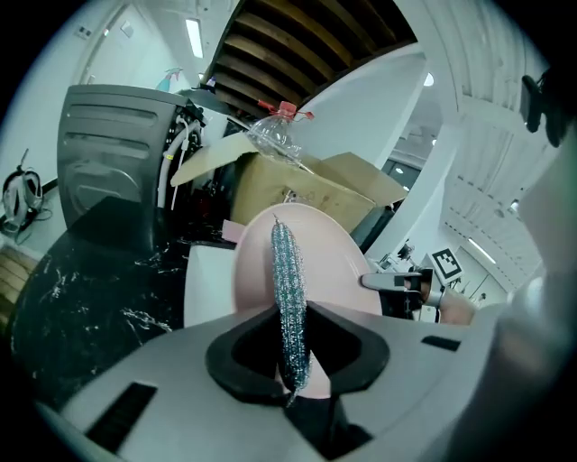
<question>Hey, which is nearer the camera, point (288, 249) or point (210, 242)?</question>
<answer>point (288, 249)</answer>
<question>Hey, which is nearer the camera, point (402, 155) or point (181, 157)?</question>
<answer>point (181, 157)</answer>
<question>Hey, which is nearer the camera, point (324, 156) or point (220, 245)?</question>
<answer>point (220, 245)</answer>
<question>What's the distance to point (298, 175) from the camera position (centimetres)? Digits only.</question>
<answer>37.8</answer>
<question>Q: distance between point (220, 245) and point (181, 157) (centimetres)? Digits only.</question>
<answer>36.4</answer>
